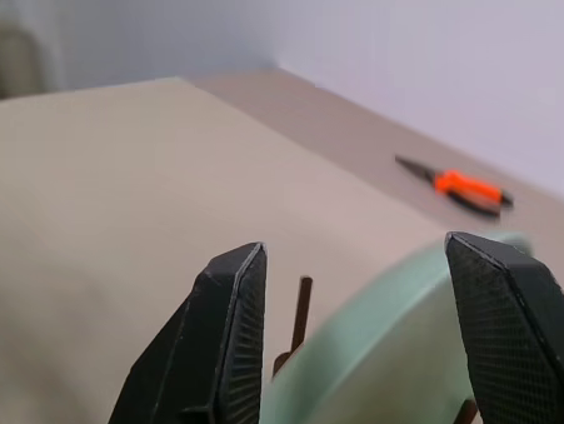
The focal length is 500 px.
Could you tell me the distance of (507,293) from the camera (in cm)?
7.1

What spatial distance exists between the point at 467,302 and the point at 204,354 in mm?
52

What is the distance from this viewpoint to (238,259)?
86mm

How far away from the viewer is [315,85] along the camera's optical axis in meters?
0.86

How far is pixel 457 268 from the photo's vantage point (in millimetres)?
96

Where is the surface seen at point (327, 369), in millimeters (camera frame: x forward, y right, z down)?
(108, 10, 35)

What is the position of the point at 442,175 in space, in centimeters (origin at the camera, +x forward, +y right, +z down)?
(59.8, 19.6, -4.4)

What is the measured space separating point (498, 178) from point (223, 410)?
64.5 centimetres

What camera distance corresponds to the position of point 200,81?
0.82 meters

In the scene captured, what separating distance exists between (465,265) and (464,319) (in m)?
0.01

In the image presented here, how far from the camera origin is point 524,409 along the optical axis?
65mm

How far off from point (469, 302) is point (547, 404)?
3.0cm

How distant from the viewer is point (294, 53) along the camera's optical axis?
0.88 m

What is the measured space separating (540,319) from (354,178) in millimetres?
531

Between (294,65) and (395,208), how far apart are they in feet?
1.45

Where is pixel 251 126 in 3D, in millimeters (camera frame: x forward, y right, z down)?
(690, -41, -117)

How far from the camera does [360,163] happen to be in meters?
0.63

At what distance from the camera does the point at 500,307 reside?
7.3 cm
